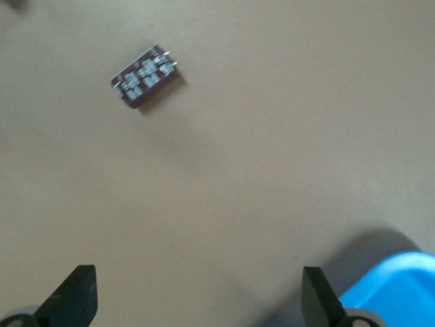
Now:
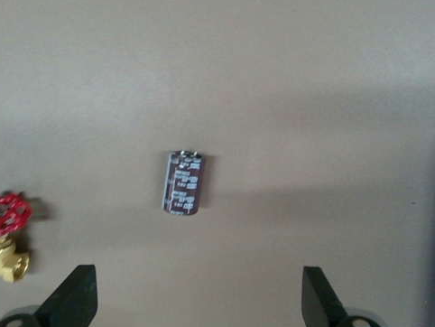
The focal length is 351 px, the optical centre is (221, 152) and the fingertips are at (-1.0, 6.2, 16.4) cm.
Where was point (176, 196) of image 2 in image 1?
[129, 78]
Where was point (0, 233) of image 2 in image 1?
out of view
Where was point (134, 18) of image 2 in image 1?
out of view
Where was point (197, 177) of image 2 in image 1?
[159, 79]
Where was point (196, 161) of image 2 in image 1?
[169, 67]
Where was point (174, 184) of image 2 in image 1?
[136, 68]
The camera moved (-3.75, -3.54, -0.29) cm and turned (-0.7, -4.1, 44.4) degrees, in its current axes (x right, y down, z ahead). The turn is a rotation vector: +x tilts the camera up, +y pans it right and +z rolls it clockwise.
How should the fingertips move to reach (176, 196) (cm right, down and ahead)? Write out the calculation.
In image 1: (129, 78)
Lens distortion: small
Corrected for the turn = (129, 78) rotated by (0.7, 4.1, -44.4) degrees = (127, 150)
Disparity in x = 127 - 176 = -49 px
Pixels from centre = 127 - 221 = -94 px
Depth = (focal length * move right - pixels from centre * move ahead) / disparity = (351 * (-3.75) - (-94) * (-0.29)) / (-49) = (-1316.25 - 27.26) / (-49) = -1343.51 / (-49) = 27.4 cm
Right of the camera = (x - centre x) * depth / focal length = (176 - 221) * 27.4 / 351 = -3.5 cm
Down from the camera = (y - centre y) * depth / focal length = (196 - 152) * 27.4 / 351 = 3.4 cm
Offset = (right, down, depth) - fingertips = (-3.5, 3.4, 27.4) - (-1.0, 6.2, 16.4) = (-2.5, -2.8, 11.0) cm
Would the fingertips close on that exact spot? no
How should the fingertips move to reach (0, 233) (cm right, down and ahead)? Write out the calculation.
In image 1: out of view, so can't triangulate
Depth by eye ≈ 27.0 cm
Right of the camera ≈ -17.2 cm
Down from the camera ≈ 6.3 cm
Offset = (right, down, depth) - fingertips = (-17.2, 6.3, 27.0) - (-1.0, 6.2, 16.4) = (-16.2, 0.1, 10.6) cm
Would the fingertips close on that exact spot? no
